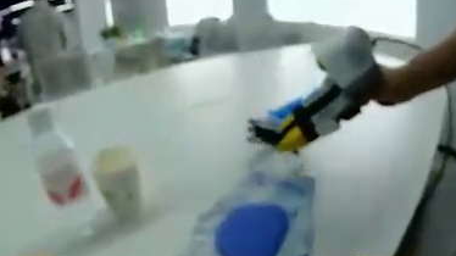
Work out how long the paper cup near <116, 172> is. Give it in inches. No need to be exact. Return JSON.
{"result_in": 4}
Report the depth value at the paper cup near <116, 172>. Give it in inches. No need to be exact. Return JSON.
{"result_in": 12}
